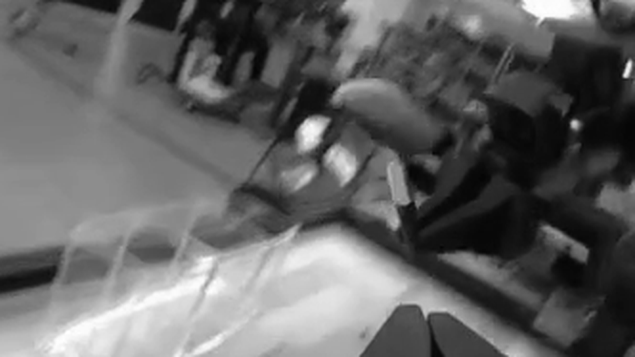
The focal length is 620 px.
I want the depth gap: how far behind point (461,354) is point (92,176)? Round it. 215 cm
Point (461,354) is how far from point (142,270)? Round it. 34 cm
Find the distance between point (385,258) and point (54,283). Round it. 27 cm
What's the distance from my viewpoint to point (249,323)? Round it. 39 cm
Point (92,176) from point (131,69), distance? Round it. 129 cm
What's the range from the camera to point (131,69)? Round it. 339 cm
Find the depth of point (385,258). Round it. 53 cm
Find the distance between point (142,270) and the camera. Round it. 40 cm
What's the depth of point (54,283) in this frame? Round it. 36 cm
